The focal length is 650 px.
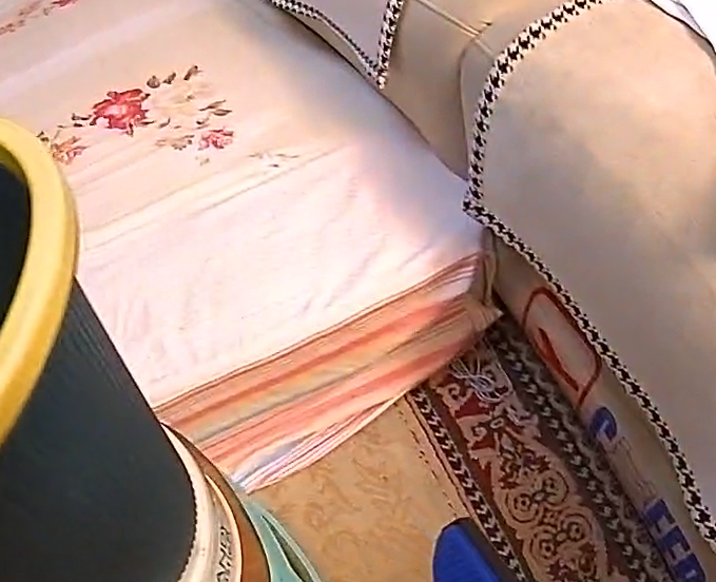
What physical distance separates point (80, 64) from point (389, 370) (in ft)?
3.036

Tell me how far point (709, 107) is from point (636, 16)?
0.486 ft

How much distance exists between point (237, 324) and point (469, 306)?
12.15 inches

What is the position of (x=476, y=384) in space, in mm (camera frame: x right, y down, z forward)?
(169, 126, 899)

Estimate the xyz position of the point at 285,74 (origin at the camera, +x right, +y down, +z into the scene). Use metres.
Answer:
(-0.110, -0.371, 1.067)

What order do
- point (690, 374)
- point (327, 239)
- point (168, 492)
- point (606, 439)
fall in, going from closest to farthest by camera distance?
point (168, 492) < point (690, 374) < point (606, 439) < point (327, 239)

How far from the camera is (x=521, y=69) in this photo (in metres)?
0.598

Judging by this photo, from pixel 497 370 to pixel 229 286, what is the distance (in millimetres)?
396

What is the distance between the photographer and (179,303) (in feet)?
2.553

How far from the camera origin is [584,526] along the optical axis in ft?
2.494

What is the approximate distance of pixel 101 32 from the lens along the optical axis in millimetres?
1309

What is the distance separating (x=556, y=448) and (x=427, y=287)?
28.4 cm

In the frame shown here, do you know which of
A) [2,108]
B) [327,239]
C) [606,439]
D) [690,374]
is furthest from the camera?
[2,108]

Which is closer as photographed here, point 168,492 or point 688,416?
point 168,492

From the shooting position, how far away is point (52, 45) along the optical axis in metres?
1.322

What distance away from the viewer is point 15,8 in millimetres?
1542

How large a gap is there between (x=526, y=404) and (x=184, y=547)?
61.8 cm

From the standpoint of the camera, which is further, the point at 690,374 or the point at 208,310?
the point at 208,310

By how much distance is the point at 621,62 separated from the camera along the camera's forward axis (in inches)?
21.41

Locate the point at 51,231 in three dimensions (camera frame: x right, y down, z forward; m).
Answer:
(-0.096, -0.021, 0.189)

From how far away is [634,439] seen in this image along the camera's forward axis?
655mm

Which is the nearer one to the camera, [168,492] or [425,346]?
[168,492]

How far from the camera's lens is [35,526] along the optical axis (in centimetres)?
20.7
